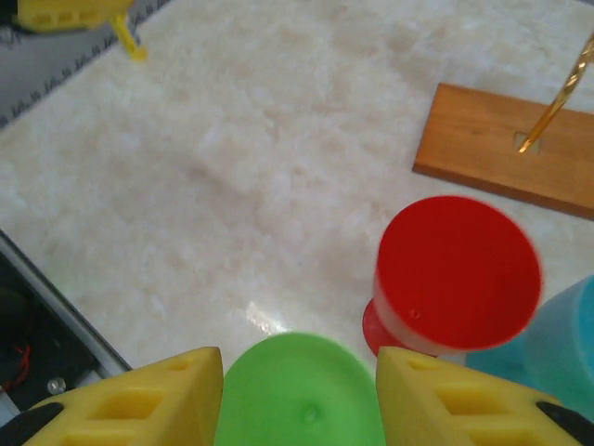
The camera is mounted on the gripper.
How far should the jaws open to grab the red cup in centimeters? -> 8.2 cm.
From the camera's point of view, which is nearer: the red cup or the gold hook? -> The red cup.
